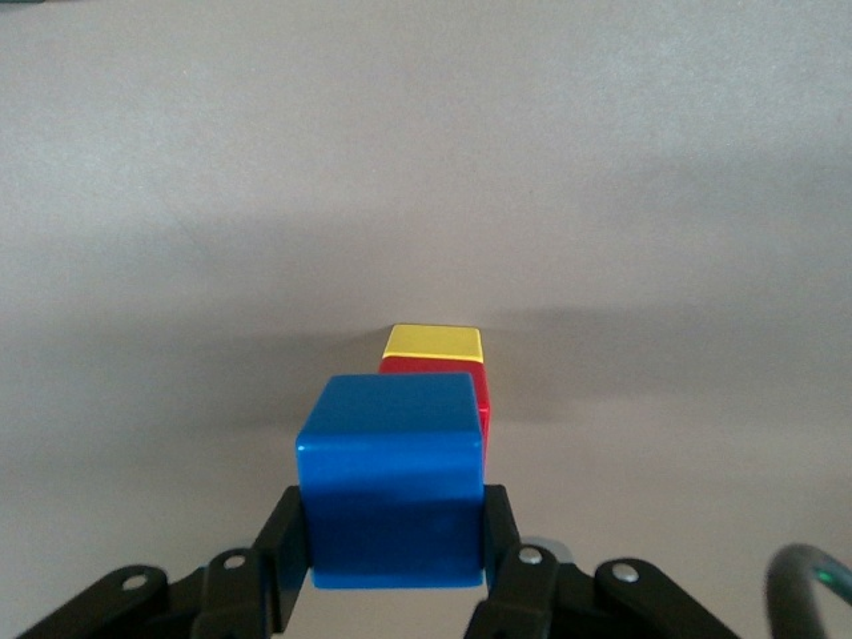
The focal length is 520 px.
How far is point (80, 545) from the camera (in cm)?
35.6
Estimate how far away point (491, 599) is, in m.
0.095
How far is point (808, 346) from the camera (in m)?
0.288
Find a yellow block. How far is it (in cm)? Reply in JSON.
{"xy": [433, 344], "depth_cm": 26.6}
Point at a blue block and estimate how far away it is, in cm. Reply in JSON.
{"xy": [389, 473], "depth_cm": 13.6}
